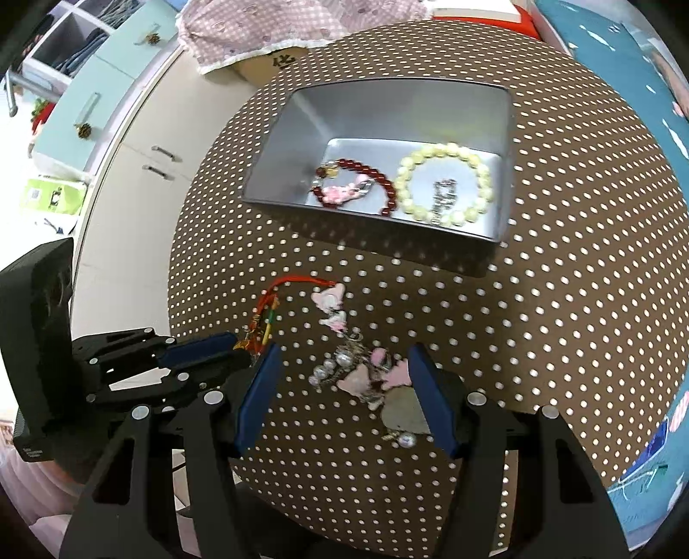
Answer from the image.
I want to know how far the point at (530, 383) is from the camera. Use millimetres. Its depth is about 119 millimetres.
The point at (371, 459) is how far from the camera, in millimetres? Estimated at 146 millimetres.
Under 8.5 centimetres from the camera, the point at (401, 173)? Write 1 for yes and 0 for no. 0
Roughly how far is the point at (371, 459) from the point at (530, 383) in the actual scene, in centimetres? approx 11.1 centimetres
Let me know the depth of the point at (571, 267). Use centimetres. I'd estimate 11.9 centimetres.
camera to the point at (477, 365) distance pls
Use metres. Roughly 0.135 metres.
